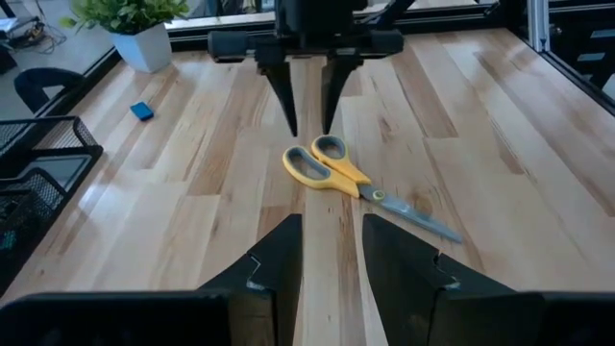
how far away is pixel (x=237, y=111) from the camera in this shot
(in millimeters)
431 millimeters from the camera.
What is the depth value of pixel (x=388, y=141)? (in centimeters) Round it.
I'd estimate 36 centimeters.
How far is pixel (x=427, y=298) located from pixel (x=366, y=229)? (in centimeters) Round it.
About 4 centimeters apart.
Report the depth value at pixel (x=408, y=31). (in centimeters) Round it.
Looks like 57 centimeters.
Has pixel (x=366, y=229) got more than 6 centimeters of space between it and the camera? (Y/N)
Y
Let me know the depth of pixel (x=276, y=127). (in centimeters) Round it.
Somewhere near 40 centimeters.
